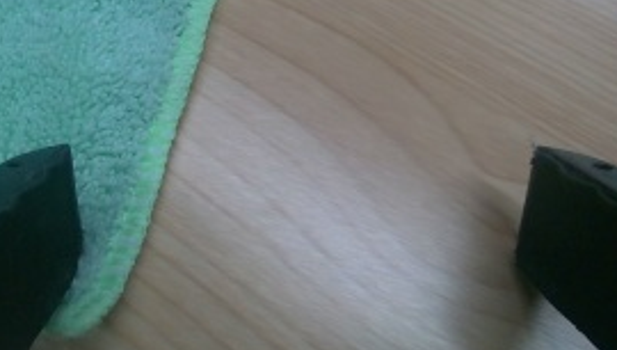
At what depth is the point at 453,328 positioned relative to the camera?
0.326 ft

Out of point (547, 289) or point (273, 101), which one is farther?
point (273, 101)

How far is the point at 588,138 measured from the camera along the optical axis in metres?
0.115

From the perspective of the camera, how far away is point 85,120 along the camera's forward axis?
0.328 ft

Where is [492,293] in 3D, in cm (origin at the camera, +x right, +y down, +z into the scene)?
(3.5, 2.3, 10.2)

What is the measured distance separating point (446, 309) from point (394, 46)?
0.059 m

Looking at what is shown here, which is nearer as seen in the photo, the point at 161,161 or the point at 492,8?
the point at 161,161

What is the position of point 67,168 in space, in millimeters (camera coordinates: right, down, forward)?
(-39, -1, 78)

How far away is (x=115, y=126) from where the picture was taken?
10.4 centimetres

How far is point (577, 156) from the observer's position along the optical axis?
0.270 feet

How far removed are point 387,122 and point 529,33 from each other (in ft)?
0.143

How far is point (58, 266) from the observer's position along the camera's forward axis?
0.252 feet

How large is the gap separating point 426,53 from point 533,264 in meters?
0.052

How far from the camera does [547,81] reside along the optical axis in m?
0.119

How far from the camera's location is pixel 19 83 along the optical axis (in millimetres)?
93

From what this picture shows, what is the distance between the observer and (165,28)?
11.4 cm

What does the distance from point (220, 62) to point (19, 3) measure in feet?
0.171

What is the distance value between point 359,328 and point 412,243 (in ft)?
0.065

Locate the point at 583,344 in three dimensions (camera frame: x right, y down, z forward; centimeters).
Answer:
(5.1, 3.1, 10.1)

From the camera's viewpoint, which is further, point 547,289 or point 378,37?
point 378,37
